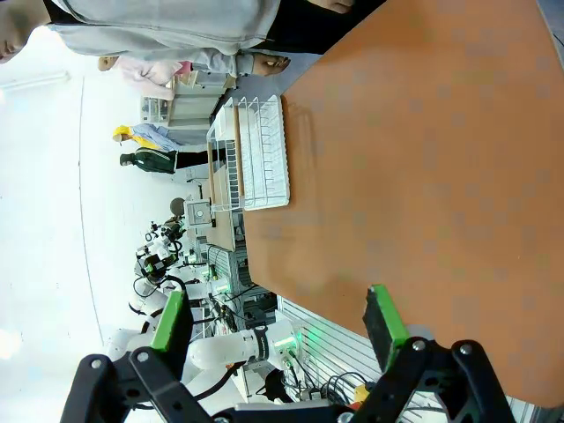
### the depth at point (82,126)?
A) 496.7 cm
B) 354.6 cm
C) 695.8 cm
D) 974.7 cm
B

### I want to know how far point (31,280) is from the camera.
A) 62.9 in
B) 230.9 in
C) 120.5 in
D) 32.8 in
C

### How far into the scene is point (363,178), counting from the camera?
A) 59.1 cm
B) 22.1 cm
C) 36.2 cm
A

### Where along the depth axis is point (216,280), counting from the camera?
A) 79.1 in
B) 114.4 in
B

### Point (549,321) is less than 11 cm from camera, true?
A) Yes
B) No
B

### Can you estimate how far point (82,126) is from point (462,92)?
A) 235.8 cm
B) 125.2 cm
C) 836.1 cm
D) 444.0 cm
D

